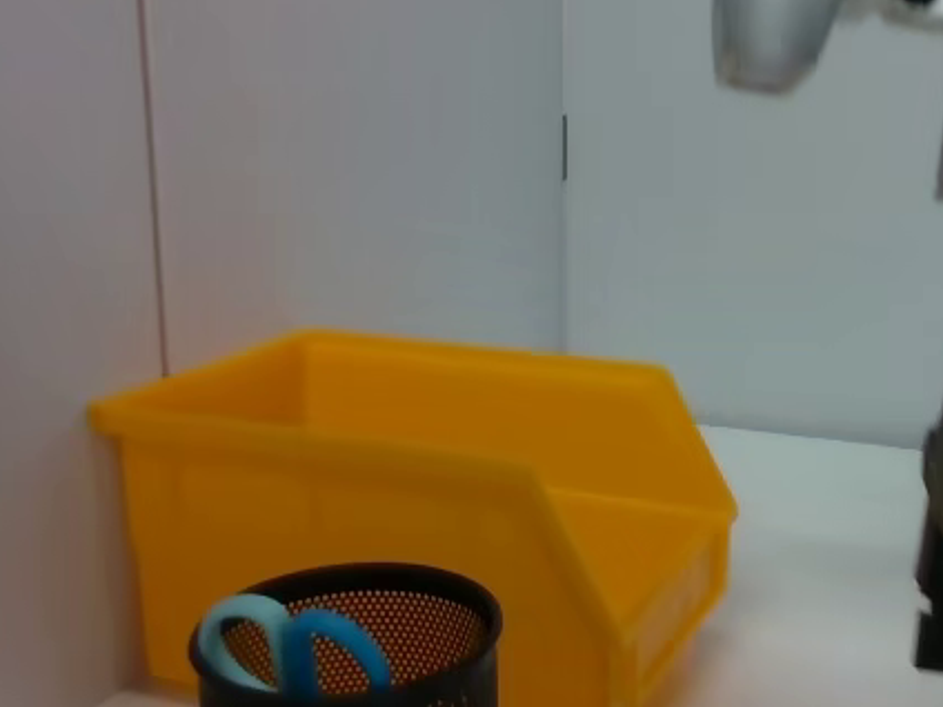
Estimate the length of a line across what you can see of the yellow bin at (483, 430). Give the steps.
True span ≈ 23.8 cm
Opposite edges: (128, 510), (725, 576)
Span in pixels = √((725 − 128)² + (576 − 510)²) = 601 px
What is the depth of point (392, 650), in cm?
41.5
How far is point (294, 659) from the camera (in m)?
0.332
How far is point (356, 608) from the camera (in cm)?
41.2
